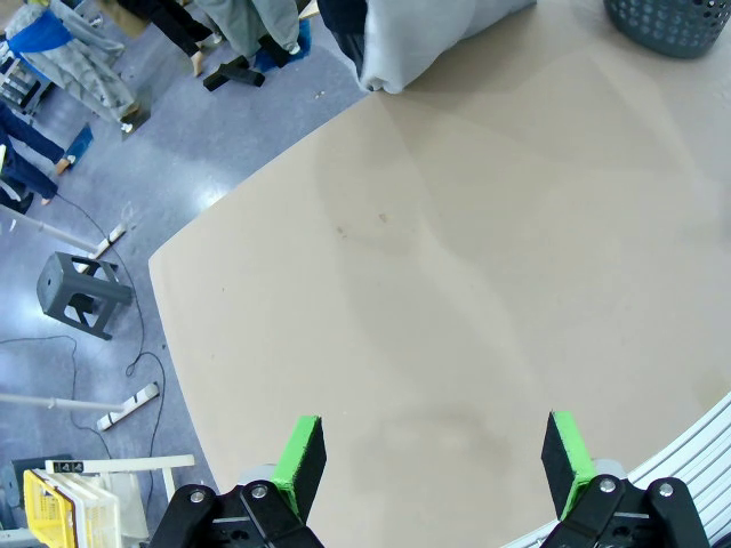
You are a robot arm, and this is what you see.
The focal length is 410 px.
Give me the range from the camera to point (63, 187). Around 247.7 centimetres
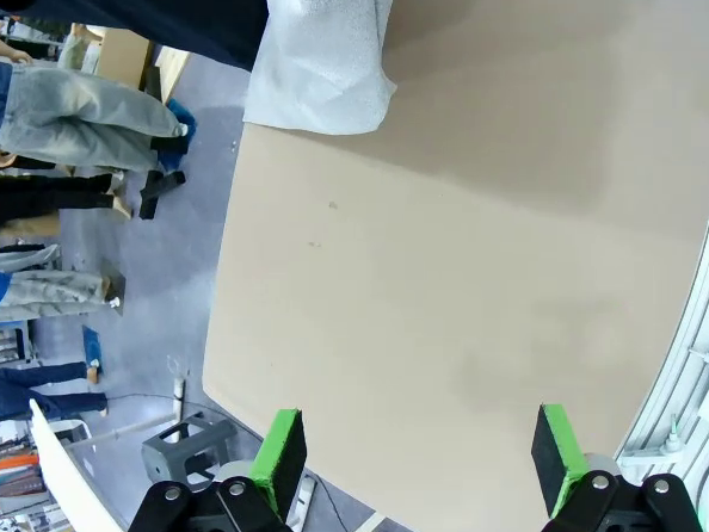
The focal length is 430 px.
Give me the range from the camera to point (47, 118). Around 145.7 centimetres
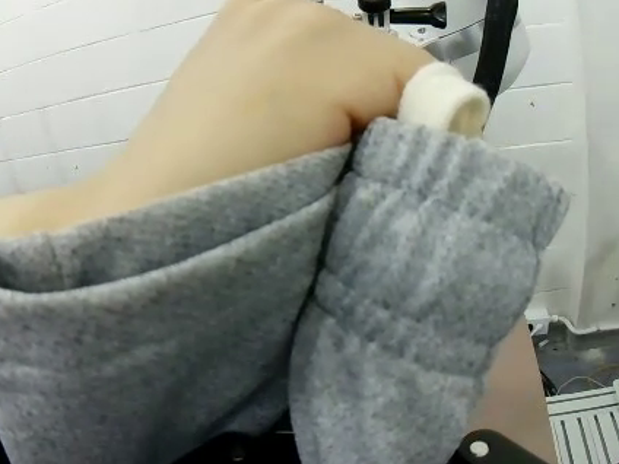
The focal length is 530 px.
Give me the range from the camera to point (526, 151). Around 162.7 centimetres
